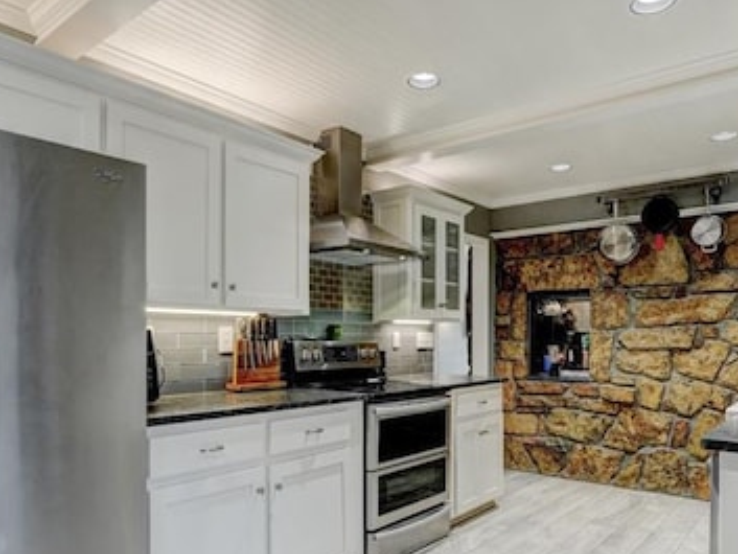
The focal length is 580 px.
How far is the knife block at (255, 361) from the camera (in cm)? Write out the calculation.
Opposite edges: (226, 383), (284, 383)
Real size ≈ 32.1 cm
Size in pixels = 284 - 226 = 58 px
Depth = focal length · real size / size in pixels = 580 · 32.1 / 58 = 321.0 cm
